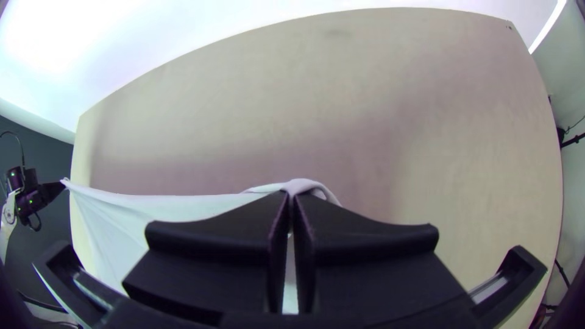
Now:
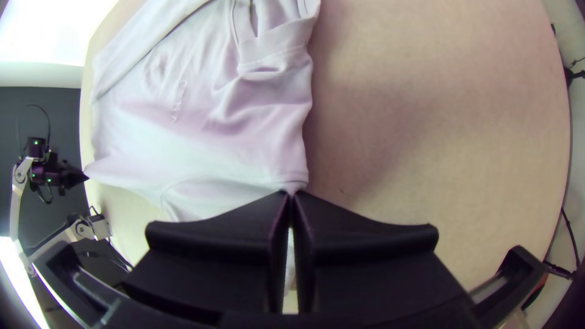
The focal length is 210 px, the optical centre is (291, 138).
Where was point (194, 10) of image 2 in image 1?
hidden
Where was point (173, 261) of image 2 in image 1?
on the gripper
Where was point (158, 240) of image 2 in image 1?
on the gripper
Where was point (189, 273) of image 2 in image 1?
on the gripper
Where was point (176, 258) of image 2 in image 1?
on the gripper
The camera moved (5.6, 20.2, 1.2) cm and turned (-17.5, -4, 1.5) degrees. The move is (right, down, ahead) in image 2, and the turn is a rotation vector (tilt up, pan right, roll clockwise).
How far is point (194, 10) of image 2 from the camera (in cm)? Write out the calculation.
Same point in image 1: hidden, so can't triangulate
Depth by eye ≈ 20.2 cm
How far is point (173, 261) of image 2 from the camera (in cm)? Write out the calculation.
Same point in image 1: it moves with the camera, so can't triangulate
Depth by eye ≈ 3.5 cm
